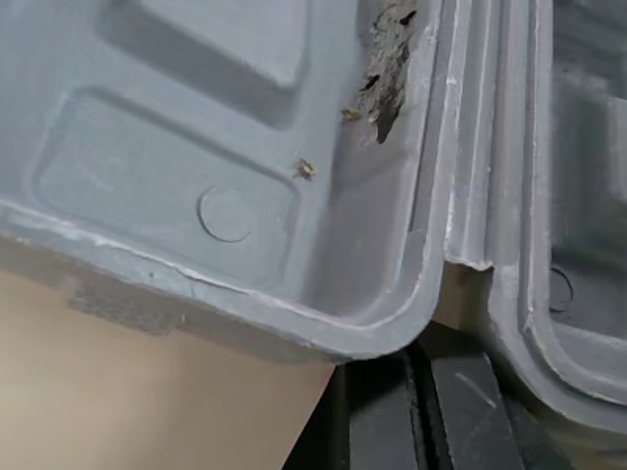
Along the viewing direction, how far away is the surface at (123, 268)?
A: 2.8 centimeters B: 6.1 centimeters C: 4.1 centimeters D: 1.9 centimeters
B

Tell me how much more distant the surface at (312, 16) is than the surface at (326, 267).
2.0 centimeters

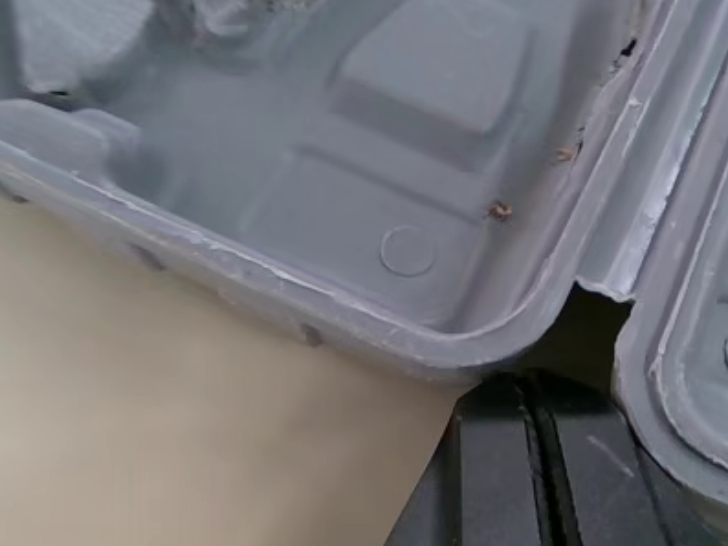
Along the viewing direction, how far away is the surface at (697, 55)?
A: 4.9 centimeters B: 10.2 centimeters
B

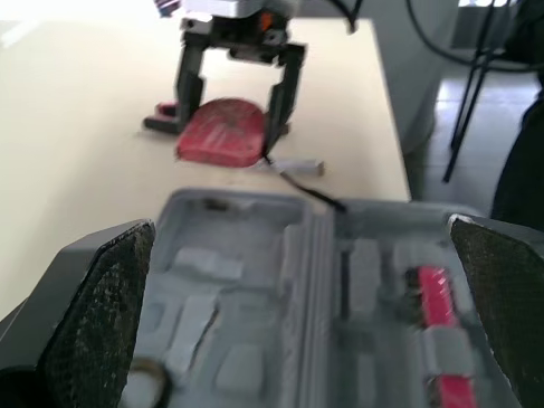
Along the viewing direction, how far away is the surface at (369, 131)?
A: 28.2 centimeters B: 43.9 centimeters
B

